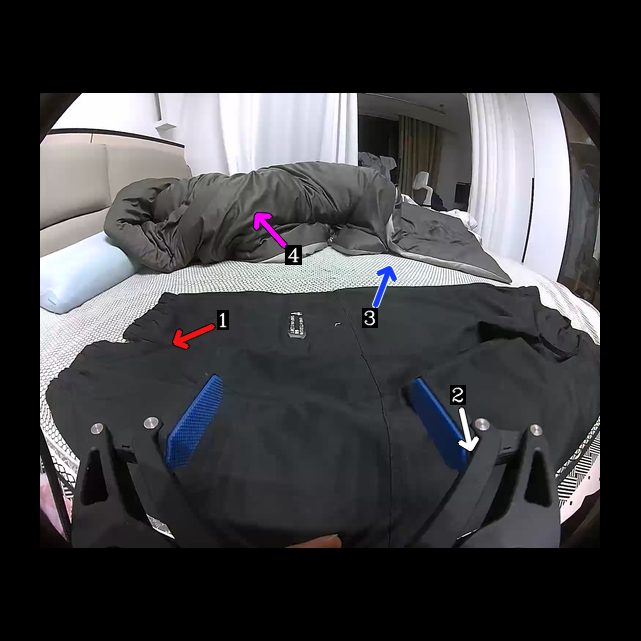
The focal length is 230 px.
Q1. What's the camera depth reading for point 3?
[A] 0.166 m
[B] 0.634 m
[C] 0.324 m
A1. B

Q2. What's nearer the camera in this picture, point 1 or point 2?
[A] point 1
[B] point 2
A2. B

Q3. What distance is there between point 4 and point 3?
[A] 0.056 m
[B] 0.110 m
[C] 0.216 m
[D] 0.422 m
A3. D

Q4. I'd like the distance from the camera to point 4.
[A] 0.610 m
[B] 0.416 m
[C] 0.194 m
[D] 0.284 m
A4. A

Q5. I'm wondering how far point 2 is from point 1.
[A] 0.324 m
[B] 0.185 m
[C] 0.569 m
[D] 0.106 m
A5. A

